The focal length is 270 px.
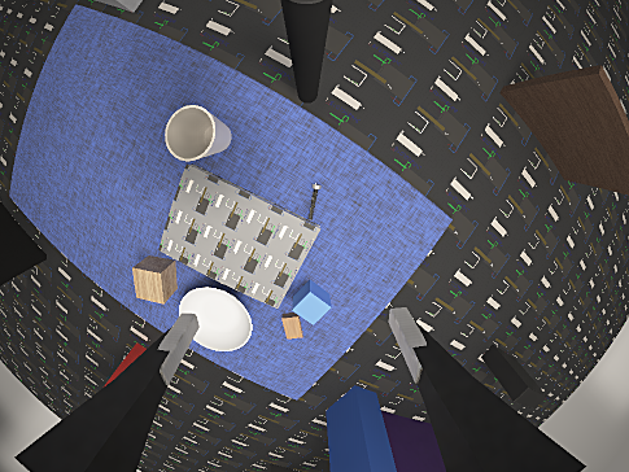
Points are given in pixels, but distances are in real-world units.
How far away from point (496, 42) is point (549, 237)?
128.7 centimetres

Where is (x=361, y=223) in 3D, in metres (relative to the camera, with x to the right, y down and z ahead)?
(0.074, -0.020, 0.425)

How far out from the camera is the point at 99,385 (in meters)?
1.68

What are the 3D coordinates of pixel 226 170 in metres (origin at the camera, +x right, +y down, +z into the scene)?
(-0.136, -0.101, 0.395)

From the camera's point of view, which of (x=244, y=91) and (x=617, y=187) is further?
(x=617, y=187)

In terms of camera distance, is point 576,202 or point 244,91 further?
point 576,202

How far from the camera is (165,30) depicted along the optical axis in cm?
96.7

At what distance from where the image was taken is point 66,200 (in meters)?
0.39

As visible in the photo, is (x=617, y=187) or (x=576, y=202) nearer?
(x=617, y=187)

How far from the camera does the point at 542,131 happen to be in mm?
1055

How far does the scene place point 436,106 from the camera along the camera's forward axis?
44.46 inches

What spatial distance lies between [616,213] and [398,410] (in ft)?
8.49

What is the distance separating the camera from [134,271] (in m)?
0.38

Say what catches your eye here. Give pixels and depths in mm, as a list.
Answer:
- bolt (313,200): 402 mm
- cup (196,134): 350 mm
- bowl (218,318): 467 mm
- block (311,302): 414 mm
- book (236,236): 405 mm

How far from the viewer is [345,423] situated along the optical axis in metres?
1.42

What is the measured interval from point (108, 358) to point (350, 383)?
1884 millimetres

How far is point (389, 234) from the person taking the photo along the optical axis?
16.95 inches

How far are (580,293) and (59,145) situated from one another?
3149 millimetres
